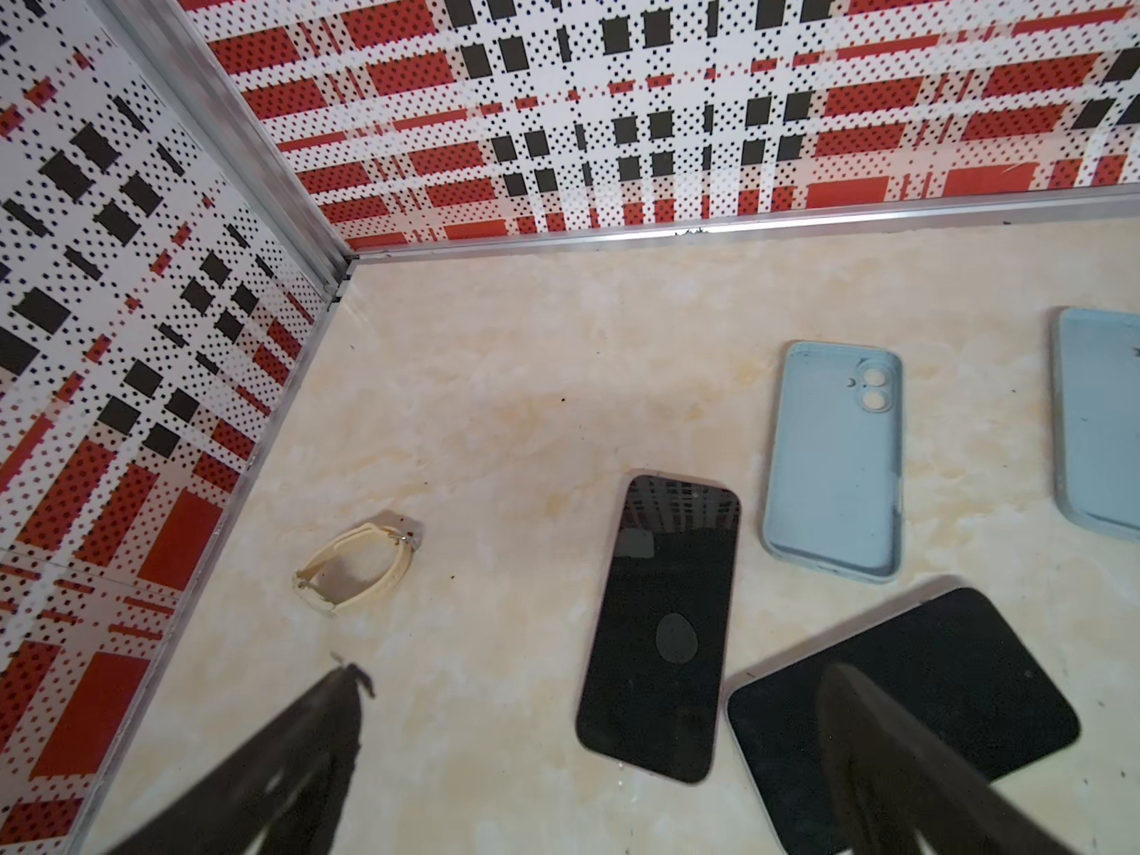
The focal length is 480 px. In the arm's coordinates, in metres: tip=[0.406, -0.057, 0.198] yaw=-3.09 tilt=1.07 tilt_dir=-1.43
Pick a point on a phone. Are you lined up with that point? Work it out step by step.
Phone: at (653, 681)
Going straight down, the gripper lands at: (646, 745)
Gap right in the image ~ 0.005 m
Gap up in the image ~ 0.027 m
Image right, in the arm's axes = (cos(yaw), sin(yaw)) = (cos(-3.09), sin(-3.09)) = (-0.999, -0.052)
Image up, in the arm's axes = (-sin(yaw), cos(yaw)) = (0.052, -0.999)
Move = gap right * image right + gap up * image up = 0.005 * (-0.999, -0.052) + 0.027 * (0.052, -0.999) = (-0.004, -0.027) m
Target = tip + move = (0.406, -0.057) + (-0.004, -0.027) = (0.402, -0.084) m
Distance to move = sqrt((-0.004)**2 + (-0.027)**2) = 0.027 m
Lined up (within 0.02 m)? 0.027 >= 0.02, so no
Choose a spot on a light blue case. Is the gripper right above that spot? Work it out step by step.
Light blue case: at (833, 503)
Going straight down, the gripper lands at: (646, 745)
Gap right in the image ~ 0.121 m
Gap up in the image ~ 0.114 m
Image right, in the arm's axes = (cos(yaw), sin(yaw)) = (cos(-3.09), sin(-3.09)) = (-0.999, -0.052)
Image up, in the arm's axes = (-sin(yaw), cos(yaw)) = (0.052, -0.999)
Move = gap right * image right + gap up * image up = 0.121 * (-0.999, -0.052) + 0.114 * (0.052, -0.999) = (-0.115, -0.120) m
Target = tip + move = (0.406, -0.057) + (-0.115, -0.120) = (0.291, -0.177) m
Distance to move = sqrt((-0.115)**2 + (-0.120)**2) = 0.166 m
Lined up (within 0.02 m)? 0.166 >= 0.02, so no
